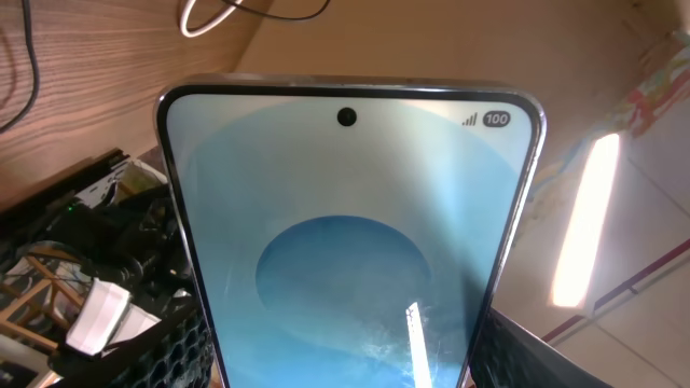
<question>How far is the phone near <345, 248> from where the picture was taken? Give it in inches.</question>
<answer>Around 3.1 inches.</answer>
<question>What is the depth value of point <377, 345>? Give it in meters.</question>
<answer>Around 0.093 meters.</answer>
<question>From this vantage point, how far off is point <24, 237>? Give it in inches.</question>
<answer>Around 15.9 inches.</answer>
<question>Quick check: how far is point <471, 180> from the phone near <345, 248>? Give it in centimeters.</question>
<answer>Around 3.1 centimeters.</answer>
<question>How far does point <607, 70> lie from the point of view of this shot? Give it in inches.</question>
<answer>Around 30.2 inches.</answer>
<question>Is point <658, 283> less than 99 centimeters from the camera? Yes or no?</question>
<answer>No.</answer>
